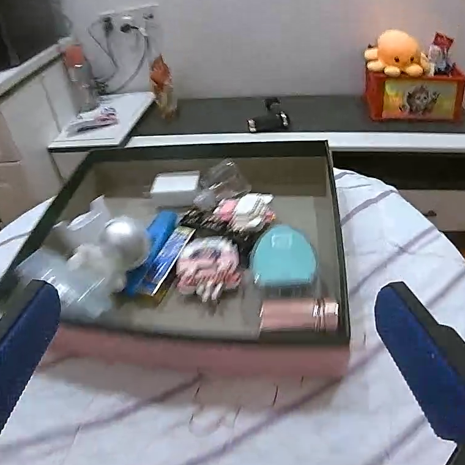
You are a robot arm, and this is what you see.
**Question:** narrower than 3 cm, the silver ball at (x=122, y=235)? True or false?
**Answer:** false

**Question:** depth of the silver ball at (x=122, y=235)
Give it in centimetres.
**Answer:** That's 31.1 cm.

